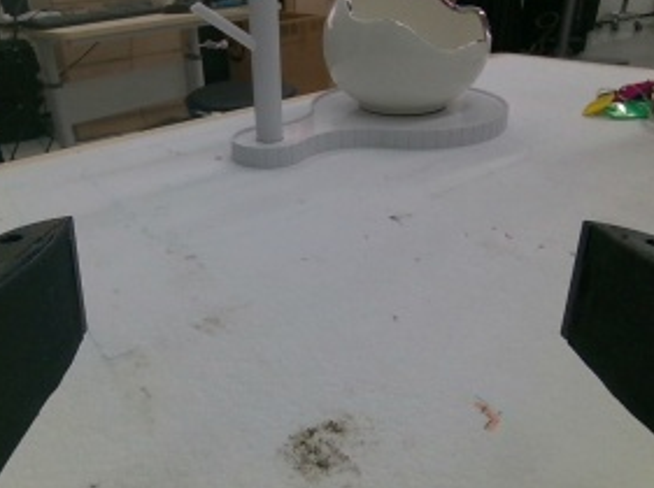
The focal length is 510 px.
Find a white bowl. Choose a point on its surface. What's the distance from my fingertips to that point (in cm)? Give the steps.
Where the fingertips would meet: pixel (315, 244), depth ≈ 11.4 cm
White bowl: pixel (408, 42), depth ≈ 37.0 cm
Ahead = object depth - fingertip depth = 37.0 - 11.4 = 25.6 cm
Right of the fingertips ≈ 9.0 cm
Down from the fingertips ≈ -13.2 cm
Straight-line distance = √(ahead² + right² + down²) = √(25.6² + 9.0² + (-13.2)²) = 30.2 cm
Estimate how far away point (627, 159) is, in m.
0.347
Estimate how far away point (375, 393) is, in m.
0.175
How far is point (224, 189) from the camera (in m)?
0.338
